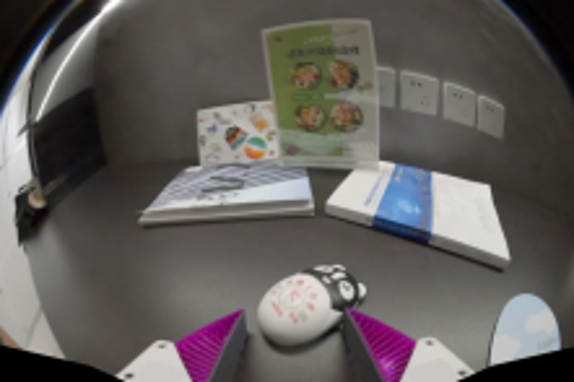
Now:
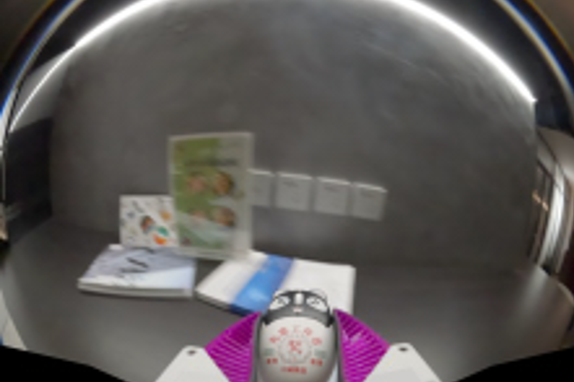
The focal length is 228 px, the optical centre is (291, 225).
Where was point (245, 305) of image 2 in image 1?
[396, 218]
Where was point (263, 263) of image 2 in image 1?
[396, 173]
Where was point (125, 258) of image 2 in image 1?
[209, 177]
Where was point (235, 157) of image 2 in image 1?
[354, 44]
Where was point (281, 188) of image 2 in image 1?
[406, 88]
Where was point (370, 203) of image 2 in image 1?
[493, 119]
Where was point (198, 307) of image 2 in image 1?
[328, 225]
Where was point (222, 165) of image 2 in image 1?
[338, 53]
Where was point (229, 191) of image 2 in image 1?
[352, 82]
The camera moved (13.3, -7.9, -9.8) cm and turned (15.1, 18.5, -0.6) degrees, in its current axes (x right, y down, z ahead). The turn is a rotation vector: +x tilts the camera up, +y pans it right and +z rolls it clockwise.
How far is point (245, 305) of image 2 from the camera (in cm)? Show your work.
In image 1: (396, 218)
Lens distortion: too large to triangulate
Depth by eye ≈ 40.4 cm
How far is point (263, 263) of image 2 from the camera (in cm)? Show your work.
In image 1: (396, 173)
Lens distortion: too large to triangulate
Depth by eye ≈ 55.4 cm
